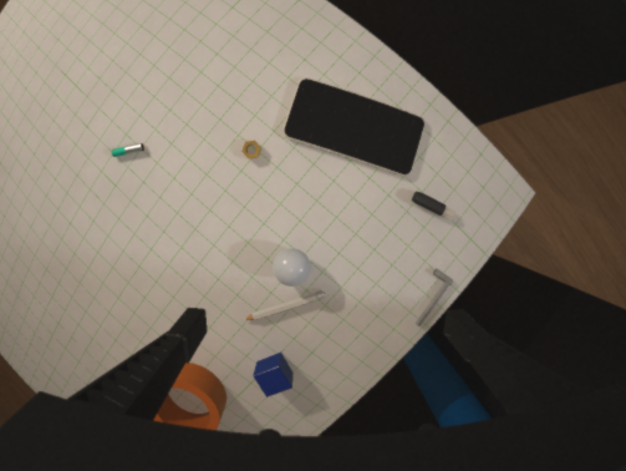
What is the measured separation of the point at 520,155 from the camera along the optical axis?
111.3 centimetres

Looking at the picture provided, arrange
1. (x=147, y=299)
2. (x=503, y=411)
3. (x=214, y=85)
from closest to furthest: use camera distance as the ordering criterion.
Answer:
(x=214, y=85), (x=147, y=299), (x=503, y=411)

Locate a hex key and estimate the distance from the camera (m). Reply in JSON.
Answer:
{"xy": [437, 295], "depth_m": 0.415}

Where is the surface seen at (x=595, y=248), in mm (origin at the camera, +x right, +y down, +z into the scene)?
(1225, 79, 1175)

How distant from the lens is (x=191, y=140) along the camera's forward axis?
38.9 centimetres

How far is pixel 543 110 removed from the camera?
1.088 meters

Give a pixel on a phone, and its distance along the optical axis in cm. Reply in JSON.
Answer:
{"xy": [354, 126], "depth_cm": 38.2}

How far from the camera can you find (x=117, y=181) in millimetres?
394

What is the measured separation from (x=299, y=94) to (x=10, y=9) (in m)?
0.547

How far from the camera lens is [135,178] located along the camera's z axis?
39.4 cm

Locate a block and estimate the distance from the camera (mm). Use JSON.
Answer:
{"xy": [273, 374], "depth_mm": 393}

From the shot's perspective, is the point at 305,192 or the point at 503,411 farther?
the point at 503,411

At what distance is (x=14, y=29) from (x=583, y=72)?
0.930m

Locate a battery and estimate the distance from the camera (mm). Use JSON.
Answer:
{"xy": [128, 150], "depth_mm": 379}

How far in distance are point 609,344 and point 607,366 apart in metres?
0.044

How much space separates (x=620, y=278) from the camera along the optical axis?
3.944ft

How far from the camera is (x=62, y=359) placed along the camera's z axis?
0.432 metres

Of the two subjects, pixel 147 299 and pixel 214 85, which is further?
pixel 147 299

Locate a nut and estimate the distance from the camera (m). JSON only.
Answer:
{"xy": [245, 150], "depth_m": 0.382}

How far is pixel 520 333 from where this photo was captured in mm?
655

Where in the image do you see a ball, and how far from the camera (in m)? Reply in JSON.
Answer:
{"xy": [291, 267], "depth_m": 0.370}

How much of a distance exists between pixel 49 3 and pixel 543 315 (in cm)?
108.8

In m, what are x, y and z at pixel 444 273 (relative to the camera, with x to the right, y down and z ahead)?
(0.166, 0.049, 0.418)
